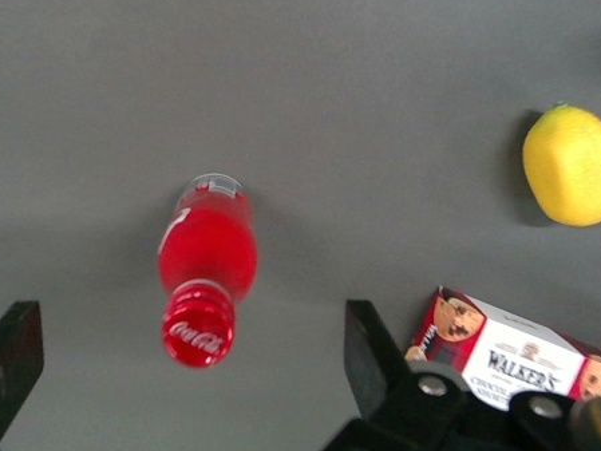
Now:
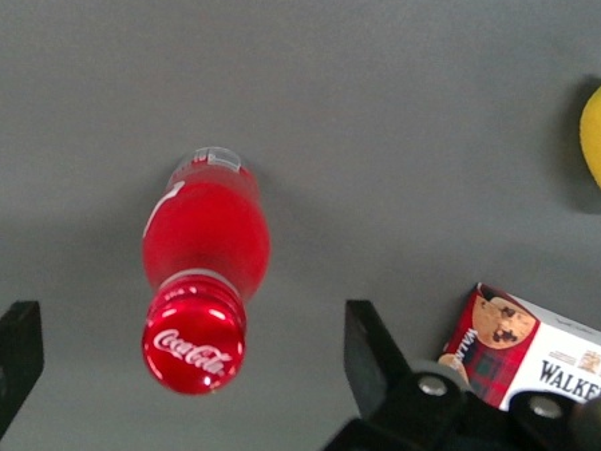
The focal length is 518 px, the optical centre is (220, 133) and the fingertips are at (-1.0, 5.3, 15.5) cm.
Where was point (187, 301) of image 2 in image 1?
[193, 302]
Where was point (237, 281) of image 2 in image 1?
[230, 288]
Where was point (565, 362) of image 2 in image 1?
[508, 351]
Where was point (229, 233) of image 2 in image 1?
[224, 251]
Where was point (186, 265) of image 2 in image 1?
[192, 276]
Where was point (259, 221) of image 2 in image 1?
[248, 239]
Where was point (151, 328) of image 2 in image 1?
[168, 321]
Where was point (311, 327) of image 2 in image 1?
[297, 323]
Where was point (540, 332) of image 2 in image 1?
[487, 327]
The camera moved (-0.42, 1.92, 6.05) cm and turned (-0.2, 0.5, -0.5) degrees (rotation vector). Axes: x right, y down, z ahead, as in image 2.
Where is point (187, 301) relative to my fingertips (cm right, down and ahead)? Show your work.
Same point in image 1: (193, 302)
Lens distortion: small
With the camera's turn undone = (193, 302) rotated by (0.2, -0.5, 0.5) degrees = (187, 300)
Shift in y = 300 - 301 = -1 px, too small to triangulate
Depth ≈ 14.5 cm
Right of the camera = (x - centre x) × depth / focal length = (187 - 220) × 14.5 / 518 = -0.9 cm
Down from the camera = (y - centre y) × depth / focal length = (301 - 133) × 14.5 / 518 = 4.7 cm
Offset = (right, down, depth) - fingertips = (-0.9, 4.7, 14.5) - (-1.0, 5.3, 15.5) = (0.1, -0.6, -1.0) cm
Is that point where the fingertips would close? yes
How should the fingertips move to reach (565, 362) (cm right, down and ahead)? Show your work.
Same point in image 1: (508, 351)
Lens distortion: small
With the camera's turn undone = (508, 351) rotated by (0.2, -0.5, 0.5) degrees = (500, 350)
Shift in x = 500 - 565 = -65 px
Pixels from centre = 500 - 220 = 280 px
Depth = (focal length × move right - pixels from centre × move ahead) / shift = (518 × (-0.42) - 280 × 6.05) / (-65) = (-217.56 - 1694) / (-65) = -1911.56 / (-65) = 29.4 cm
Right of the camera ≈ 19.9 cm
Down from the camera ≈ 13.2 cm
Offset = (right, down, depth) - fingertips = (19.9, 13.2, 29.4) - (-1.0, 5.3, 15.5) = (20.9, 7.9, 13.9) cm
Is that point where the fingertips would close? no
